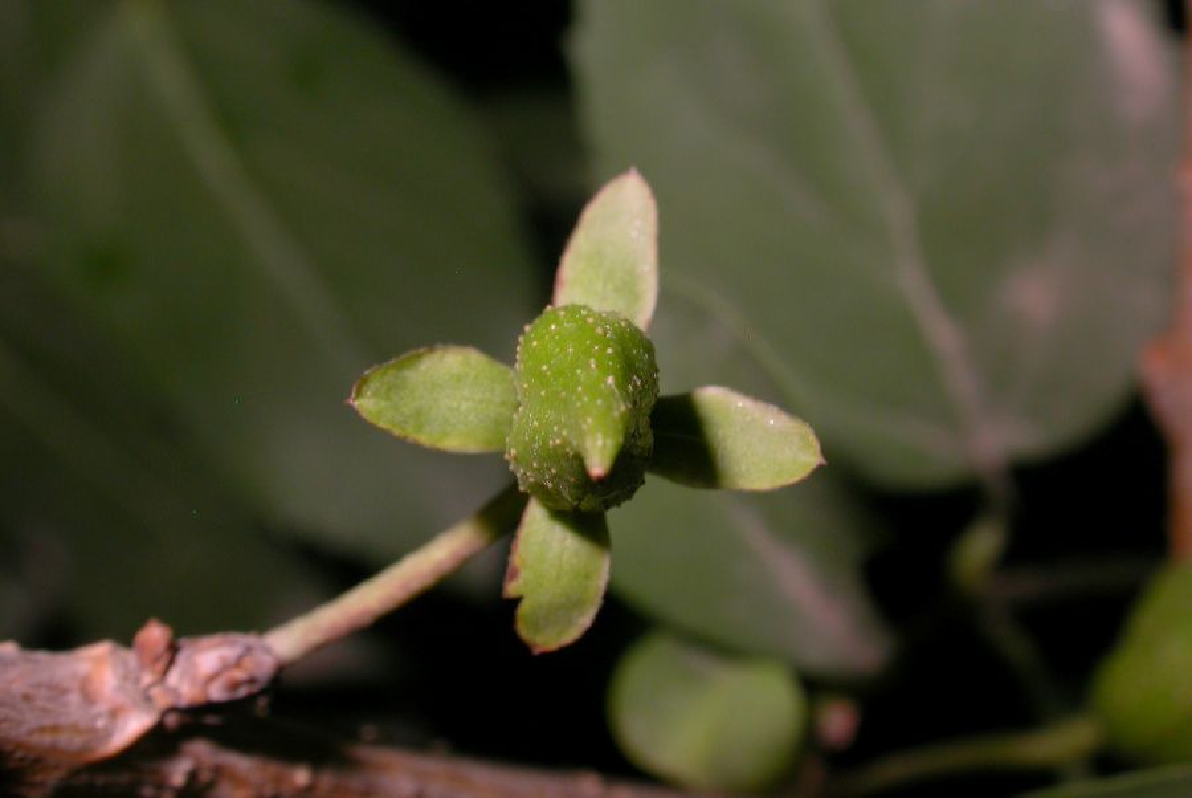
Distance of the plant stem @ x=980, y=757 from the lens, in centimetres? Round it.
11
